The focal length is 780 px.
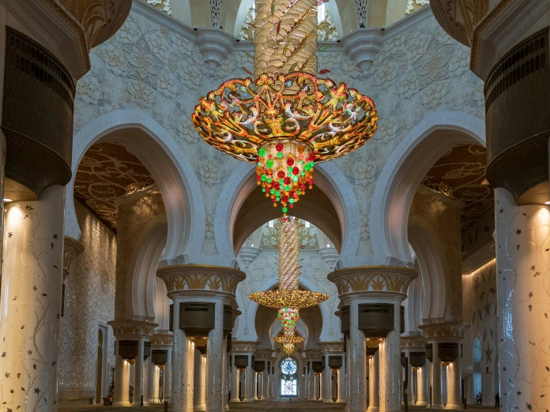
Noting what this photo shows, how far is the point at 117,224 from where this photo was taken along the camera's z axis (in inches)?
855

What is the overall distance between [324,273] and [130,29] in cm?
1879

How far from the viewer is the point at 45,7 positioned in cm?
562

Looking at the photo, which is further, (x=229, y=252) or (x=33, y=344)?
(x=229, y=252)

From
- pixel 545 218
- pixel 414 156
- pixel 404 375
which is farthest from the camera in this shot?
pixel 404 375

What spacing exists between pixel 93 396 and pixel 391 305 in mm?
10604

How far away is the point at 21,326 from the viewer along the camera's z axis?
5947 mm

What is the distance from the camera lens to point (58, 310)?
6273mm

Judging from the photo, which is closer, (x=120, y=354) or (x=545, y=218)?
(x=545, y=218)

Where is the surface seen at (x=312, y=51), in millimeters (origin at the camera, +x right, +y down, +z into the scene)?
(545, -2241, 11267)

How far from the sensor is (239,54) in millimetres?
16435

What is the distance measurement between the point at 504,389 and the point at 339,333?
25.8 meters

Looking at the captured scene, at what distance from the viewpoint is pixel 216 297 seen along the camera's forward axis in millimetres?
15769

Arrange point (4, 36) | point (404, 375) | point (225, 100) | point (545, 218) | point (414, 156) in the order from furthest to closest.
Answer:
point (404, 375) → point (414, 156) → point (225, 100) → point (545, 218) → point (4, 36)

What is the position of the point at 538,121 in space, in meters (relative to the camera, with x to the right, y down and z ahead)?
(1.74, -0.56, 5.12)

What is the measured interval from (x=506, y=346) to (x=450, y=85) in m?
8.58

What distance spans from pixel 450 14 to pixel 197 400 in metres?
11.9

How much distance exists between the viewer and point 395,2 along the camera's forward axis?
16261 millimetres

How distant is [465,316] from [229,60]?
13412 mm

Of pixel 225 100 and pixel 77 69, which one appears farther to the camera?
pixel 225 100

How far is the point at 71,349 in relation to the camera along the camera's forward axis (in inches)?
799

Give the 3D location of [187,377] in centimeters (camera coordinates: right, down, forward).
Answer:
(-172, 339, 1536)

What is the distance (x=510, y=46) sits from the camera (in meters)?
5.79
